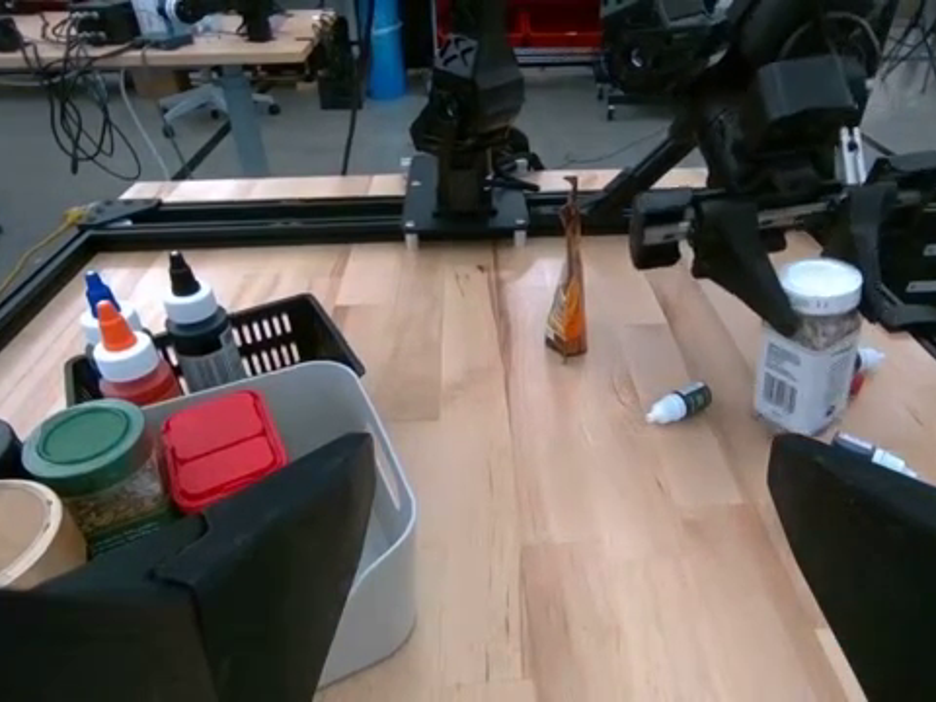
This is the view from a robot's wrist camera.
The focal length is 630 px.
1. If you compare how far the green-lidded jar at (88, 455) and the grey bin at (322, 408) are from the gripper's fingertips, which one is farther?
the grey bin
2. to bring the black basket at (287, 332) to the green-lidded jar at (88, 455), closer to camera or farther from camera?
closer
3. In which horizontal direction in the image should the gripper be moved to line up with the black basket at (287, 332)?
left
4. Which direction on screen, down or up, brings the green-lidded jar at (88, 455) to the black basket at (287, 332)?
up
